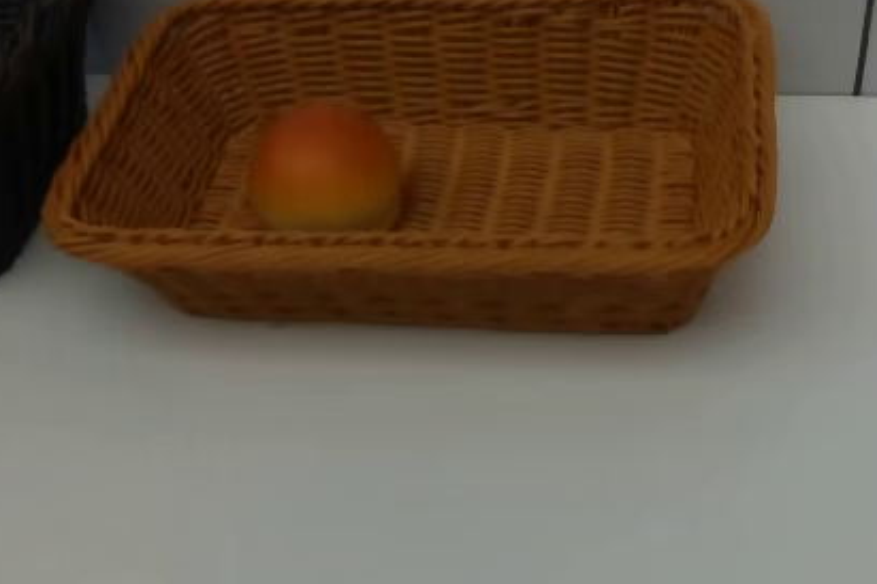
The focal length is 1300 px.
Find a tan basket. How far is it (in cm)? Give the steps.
Position in the image: (423, 284)
Opposite edges: (67, 159), (775, 159)
Span in pixels = 775 - 67 = 708 px
Actual span: about 30.0 cm
Depth = focal length * actual span / span in pixels = 1300 * 30.0 / 708 = 55.1 cm
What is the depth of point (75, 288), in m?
0.60
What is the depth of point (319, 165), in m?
0.56
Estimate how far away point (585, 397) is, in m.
0.54
